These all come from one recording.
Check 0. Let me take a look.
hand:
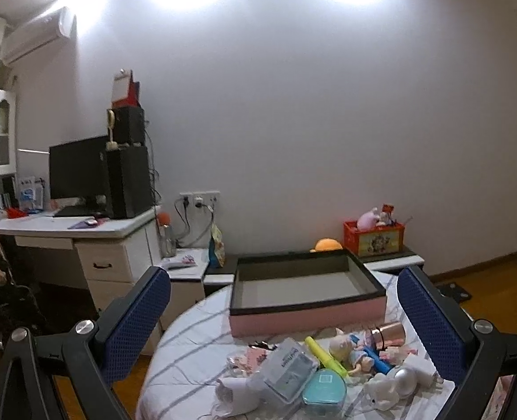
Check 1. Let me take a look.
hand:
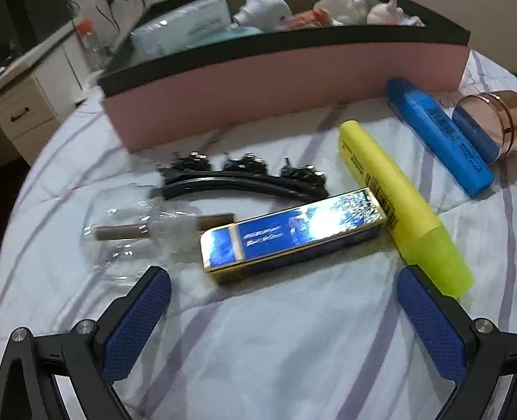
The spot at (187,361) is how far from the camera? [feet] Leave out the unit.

0.3

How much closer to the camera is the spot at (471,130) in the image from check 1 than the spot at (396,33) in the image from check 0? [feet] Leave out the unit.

4.0

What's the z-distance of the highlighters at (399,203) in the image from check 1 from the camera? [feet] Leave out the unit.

0.3

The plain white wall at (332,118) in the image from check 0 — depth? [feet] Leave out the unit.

4.9

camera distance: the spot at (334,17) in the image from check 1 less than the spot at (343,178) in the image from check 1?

Nope.

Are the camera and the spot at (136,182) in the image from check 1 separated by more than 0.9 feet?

Nope.

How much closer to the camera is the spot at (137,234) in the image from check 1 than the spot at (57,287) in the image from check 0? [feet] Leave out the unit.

5.8

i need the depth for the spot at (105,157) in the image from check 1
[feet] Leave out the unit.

0.6

